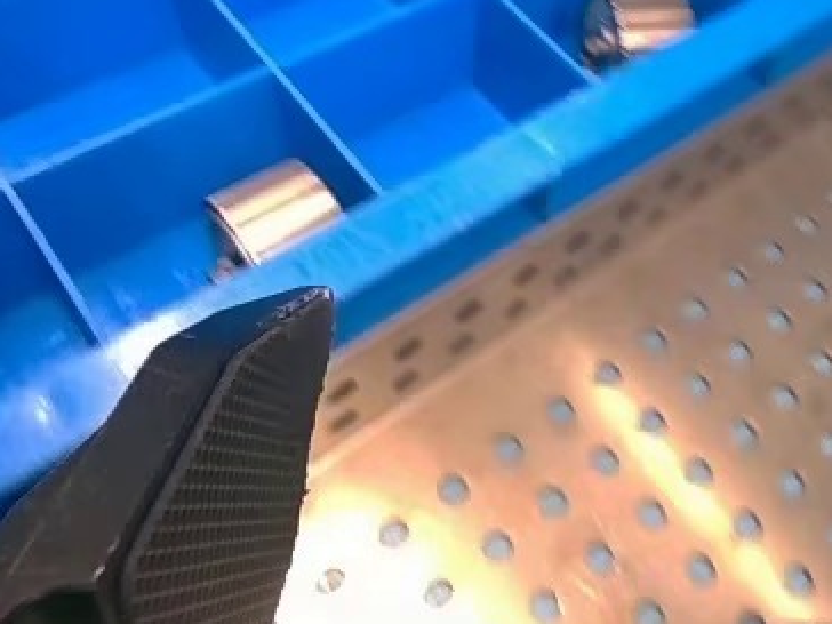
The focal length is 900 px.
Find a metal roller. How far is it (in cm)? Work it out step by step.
Pixel: (264, 213)
Opposite edges: (219, 237), (326, 186)
Size in pixels = √((326 − 219)² + (237 − 186)²) = 119 px
Real size ≈ 2.4 cm
Distance = focal length × real size / size in pixels = 900 × 2.4 / 119 = 18.2 cm
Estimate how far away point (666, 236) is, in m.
0.243
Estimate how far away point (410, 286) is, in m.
0.168
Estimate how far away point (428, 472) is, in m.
0.197
